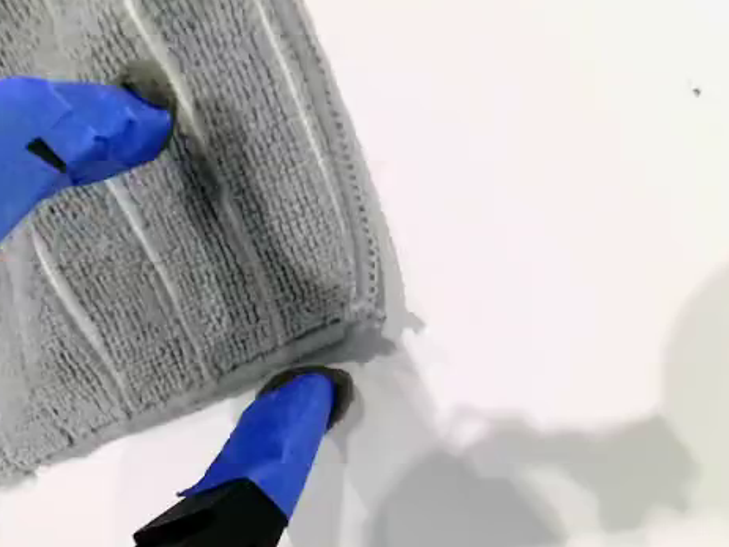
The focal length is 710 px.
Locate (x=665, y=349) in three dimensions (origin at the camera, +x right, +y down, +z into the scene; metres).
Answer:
(0.053, 0.013, 0.125)

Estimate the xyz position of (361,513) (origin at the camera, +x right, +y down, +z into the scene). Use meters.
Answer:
(-0.001, 0.053, 0.156)

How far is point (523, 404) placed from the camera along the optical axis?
0.452ft

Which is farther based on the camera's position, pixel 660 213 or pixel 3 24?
pixel 3 24

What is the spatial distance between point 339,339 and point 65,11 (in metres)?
0.095

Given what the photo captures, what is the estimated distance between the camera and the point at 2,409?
0.196 meters

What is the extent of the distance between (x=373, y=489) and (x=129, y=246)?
0.259 ft

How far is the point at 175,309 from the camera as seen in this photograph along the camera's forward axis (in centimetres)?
16.6

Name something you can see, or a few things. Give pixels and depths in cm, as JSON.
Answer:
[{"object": "towel", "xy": [229, 235], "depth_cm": 15.8}]

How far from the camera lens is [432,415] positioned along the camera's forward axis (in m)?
0.146

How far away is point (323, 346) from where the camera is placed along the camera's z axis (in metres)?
0.154

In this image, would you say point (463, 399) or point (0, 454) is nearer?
point (463, 399)

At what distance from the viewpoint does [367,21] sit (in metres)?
0.139

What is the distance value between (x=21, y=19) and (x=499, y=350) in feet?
0.432

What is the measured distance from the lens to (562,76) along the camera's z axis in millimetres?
125

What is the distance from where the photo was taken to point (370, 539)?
155 millimetres

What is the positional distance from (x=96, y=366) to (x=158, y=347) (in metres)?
0.019
